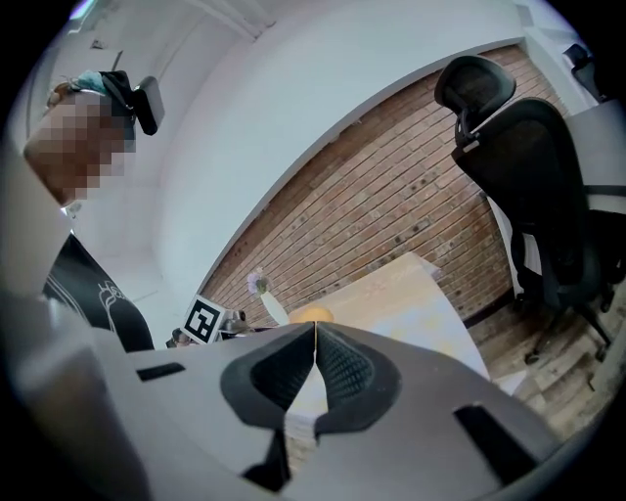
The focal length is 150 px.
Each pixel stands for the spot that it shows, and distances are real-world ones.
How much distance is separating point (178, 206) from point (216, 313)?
6.239 feet

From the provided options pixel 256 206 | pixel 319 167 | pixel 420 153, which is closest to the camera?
pixel 420 153

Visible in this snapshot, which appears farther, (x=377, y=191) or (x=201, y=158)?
(x=201, y=158)

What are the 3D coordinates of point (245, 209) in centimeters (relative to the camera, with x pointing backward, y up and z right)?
(-91.6, 26.6, -45.4)

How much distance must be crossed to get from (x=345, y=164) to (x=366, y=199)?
226mm

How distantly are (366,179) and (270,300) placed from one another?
836 mm

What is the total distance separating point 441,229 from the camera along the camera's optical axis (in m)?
0.628

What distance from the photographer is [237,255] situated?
1.264 m

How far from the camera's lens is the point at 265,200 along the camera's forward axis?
886 millimetres

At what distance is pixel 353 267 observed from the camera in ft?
2.846

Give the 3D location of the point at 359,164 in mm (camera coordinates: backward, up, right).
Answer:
(-721, 462, 246)

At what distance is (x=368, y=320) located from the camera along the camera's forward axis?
377 mm

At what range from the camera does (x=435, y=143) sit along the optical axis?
0.535 m

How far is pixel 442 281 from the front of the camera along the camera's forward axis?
0.674 metres

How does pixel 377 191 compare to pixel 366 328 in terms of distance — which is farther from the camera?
pixel 377 191

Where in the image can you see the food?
(311,314)

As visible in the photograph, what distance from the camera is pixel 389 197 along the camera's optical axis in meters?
0.702

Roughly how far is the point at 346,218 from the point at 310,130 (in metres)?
0.515
